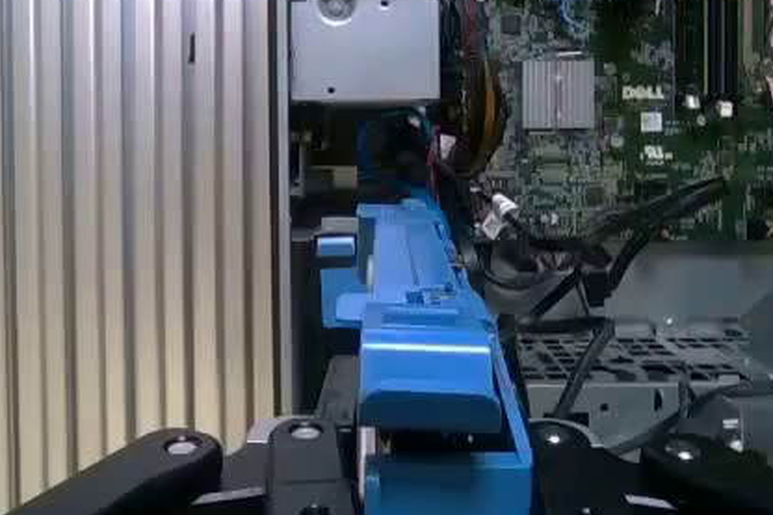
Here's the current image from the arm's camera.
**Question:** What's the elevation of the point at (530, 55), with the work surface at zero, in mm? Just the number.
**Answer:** 21

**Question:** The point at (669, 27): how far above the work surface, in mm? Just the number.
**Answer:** 21

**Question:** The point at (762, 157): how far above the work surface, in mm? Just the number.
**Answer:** 17

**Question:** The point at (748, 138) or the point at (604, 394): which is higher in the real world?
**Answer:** point at (604, 394)

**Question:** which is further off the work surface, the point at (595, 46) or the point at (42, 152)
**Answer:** point at (595, 46)

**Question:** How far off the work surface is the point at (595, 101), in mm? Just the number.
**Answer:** 19

